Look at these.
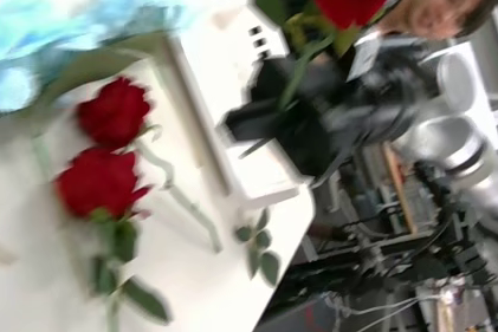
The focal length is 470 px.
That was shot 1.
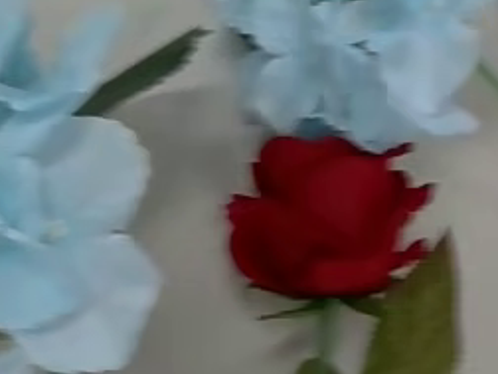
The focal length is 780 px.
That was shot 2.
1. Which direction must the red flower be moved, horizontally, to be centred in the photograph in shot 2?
left
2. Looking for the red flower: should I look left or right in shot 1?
left
